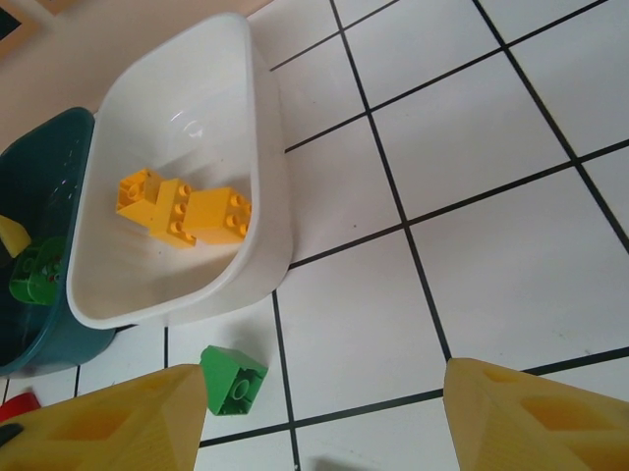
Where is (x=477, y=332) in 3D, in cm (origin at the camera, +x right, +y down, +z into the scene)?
(8.7, 4.9, 20.6)

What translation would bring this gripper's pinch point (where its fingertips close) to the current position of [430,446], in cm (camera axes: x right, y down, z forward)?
(5.7, 7.1, 10.3)

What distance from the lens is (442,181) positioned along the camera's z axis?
246mm

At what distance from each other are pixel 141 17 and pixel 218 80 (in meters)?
0.122

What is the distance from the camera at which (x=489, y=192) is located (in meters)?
0.230

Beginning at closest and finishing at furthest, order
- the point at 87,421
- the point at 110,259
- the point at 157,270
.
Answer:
the point at 87,421 → the point at 110,259 → the point at 157,270

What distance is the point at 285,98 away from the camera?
339 mm

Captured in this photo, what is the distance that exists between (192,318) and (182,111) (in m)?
0.219

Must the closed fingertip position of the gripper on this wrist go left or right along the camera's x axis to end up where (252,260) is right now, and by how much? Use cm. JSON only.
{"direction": "left", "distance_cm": 3.7}

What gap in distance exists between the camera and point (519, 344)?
195 mm

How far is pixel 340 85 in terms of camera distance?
315mm

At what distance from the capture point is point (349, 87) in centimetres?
31.0

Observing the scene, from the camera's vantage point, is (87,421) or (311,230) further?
(311,230)

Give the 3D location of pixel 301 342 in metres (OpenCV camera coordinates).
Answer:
(-0.008, 0.066, 0.249)

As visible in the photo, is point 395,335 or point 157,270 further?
point 157,270

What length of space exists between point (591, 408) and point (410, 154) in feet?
0.713

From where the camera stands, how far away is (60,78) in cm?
43.7

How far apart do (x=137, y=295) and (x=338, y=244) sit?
0.172 m

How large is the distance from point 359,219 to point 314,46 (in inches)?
7.30

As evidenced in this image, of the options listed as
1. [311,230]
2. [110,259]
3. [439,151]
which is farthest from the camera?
[110,259]

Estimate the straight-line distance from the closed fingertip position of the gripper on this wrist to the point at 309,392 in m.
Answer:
0.153

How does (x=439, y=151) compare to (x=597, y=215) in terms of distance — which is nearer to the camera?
(x=597, y=215)

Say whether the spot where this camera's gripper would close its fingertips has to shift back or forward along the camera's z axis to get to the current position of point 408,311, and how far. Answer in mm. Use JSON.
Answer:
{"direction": "forward", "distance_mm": 133}

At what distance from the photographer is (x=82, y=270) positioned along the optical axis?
0.279 m

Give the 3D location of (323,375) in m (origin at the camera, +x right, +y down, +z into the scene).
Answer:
(0.006, 0.082, 0.235)

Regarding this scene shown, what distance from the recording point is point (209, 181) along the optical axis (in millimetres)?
340

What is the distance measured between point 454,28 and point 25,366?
0.394 meters
